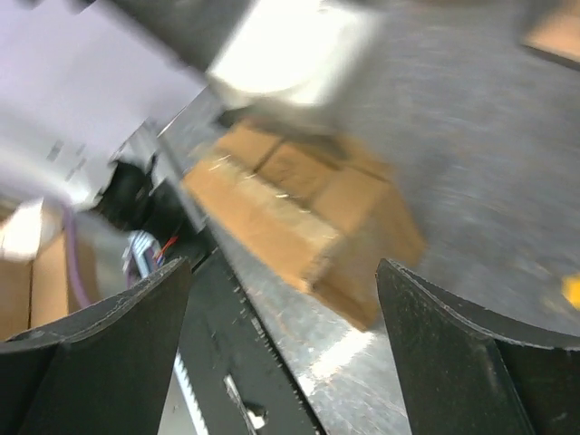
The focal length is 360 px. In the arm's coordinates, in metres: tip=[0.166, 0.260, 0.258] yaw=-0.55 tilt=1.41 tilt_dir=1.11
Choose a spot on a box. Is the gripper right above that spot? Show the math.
Box: pixel (313, 204)
Going straight down, the gripper lands at: (401, 352)
Offset right in the image ≈ -0.026 m
Offset up in the image ≈ 0.094 m
Image right, in the arm's axes = (cos(yaw), sin(yaw)) = (cos(-0.55), sin(-0.55)) = (0.853, -0.523)
Image up, in the arm's axes = (-sin(yaw), cos(yaw)) = (0.523, 0.853)
Move = offset right * image right + offset up * image up = -0.026 * (0.853, -0.523) + 0.094 * (0.523, 0.853) = (0.027, 0.094) m
Goal = tip + move = (0.166, 0.260) + (0.027, 0.094) = (0.193, 0.354) m
Length of the move = sqrt(0.027^2 + 0.094^2) = 0.098 m
Lined up (within 0.02 m)? 0.098 >= 0.02, so no
